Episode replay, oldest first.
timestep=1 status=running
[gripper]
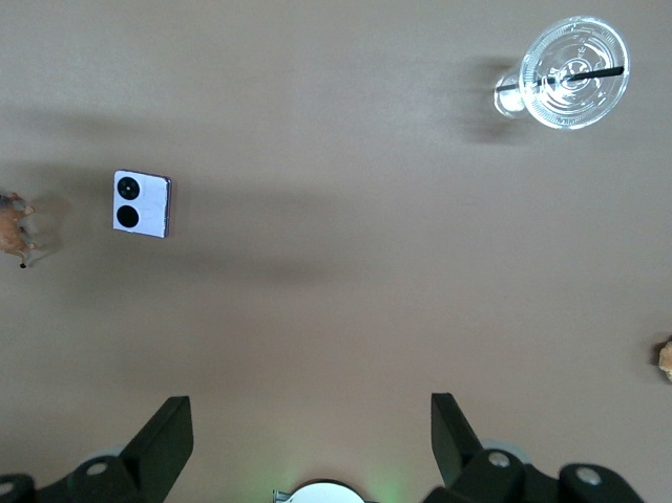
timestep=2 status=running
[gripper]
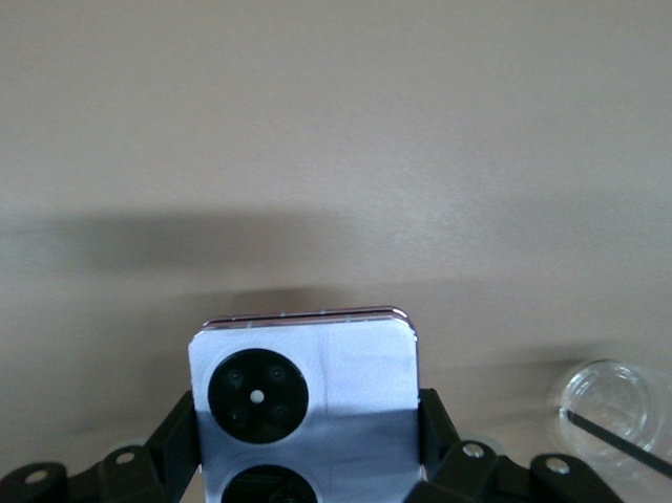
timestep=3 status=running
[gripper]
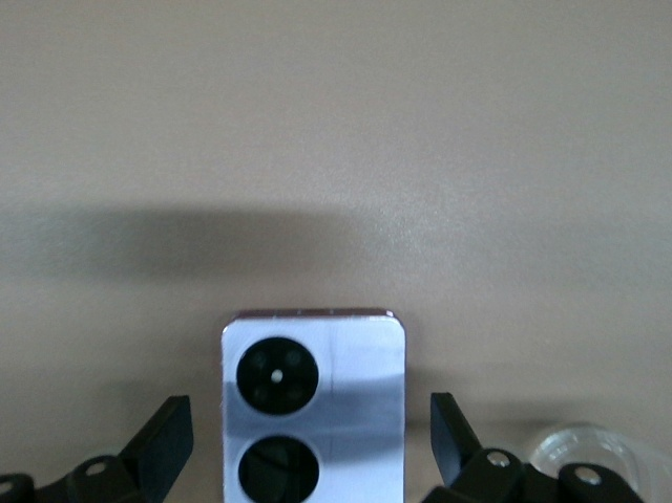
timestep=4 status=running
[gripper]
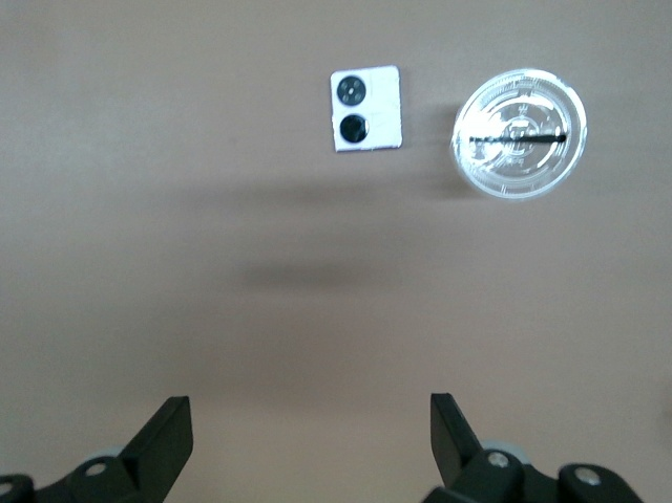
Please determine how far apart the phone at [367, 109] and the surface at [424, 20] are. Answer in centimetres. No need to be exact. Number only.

11

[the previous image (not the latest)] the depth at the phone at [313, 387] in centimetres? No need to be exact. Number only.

16

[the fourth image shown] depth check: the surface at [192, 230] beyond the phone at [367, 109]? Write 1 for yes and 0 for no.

1

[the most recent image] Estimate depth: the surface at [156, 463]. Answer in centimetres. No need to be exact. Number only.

12

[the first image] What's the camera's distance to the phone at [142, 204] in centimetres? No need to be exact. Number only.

56

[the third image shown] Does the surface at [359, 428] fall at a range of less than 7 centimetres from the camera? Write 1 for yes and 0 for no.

0

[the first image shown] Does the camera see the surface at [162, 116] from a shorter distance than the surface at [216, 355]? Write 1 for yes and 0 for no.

1

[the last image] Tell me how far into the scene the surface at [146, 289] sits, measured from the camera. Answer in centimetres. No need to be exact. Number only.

55

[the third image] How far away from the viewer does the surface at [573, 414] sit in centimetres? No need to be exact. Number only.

19

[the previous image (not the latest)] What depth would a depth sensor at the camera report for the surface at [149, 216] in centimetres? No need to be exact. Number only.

17

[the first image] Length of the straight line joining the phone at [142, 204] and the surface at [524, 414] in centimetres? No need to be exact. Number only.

64

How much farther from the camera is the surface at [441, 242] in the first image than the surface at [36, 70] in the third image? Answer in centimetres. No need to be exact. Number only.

40

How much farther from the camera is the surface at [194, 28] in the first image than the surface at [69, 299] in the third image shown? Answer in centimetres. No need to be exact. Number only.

34

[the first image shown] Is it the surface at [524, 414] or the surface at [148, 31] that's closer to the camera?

surface at [148, 31]

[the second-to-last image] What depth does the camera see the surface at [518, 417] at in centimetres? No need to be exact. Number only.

18

